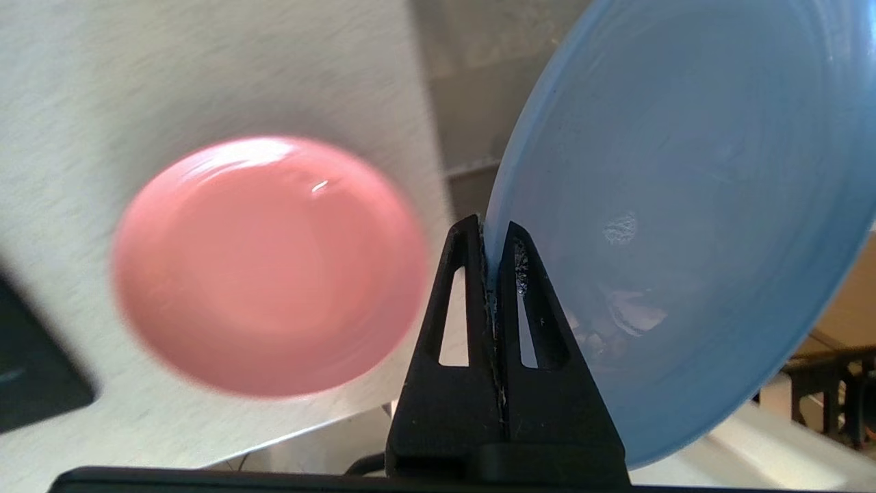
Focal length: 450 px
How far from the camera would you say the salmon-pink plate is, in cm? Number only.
31.4

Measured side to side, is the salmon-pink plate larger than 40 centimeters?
no

